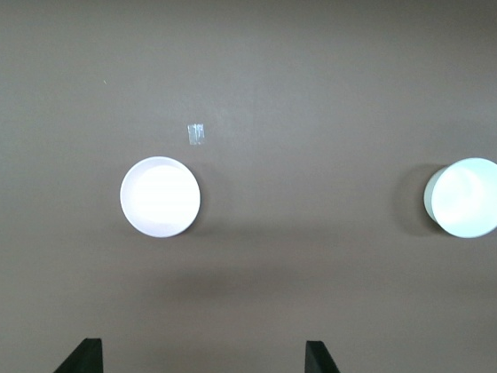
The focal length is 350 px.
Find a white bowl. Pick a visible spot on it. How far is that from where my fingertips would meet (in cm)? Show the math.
Where the fingertips would meet: at (205, 347), depth ≈ 16.4 cm
White bowl: at (470, 198), depth ≈ 54.0 cm
Ahead = object depth - fingertip depth = 54.0 - 16.4 = 37.6 cm
Right of the fingertips ≈ 39.6 cm
Down from the fingertips ≈ -9.2 cm
Distance = sqrt(ahead^2 + right^2 + down^2) = sqrt(37.6^2 + 39.6^2 + (-9.2)^2) = 55.4 cm
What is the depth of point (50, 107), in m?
0.531
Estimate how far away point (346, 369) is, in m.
0.595
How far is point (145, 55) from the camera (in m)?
0.518
